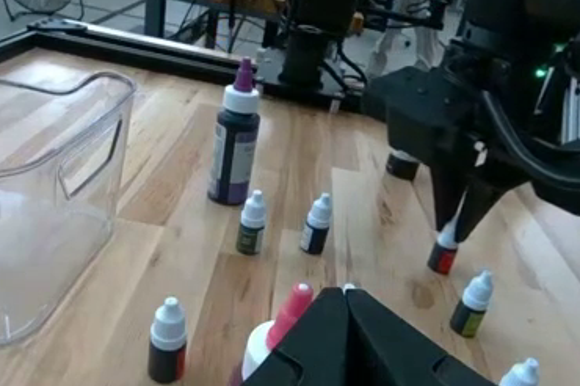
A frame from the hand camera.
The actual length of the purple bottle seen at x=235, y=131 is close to 5 in.
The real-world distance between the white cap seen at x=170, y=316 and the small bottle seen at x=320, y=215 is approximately 6 in.
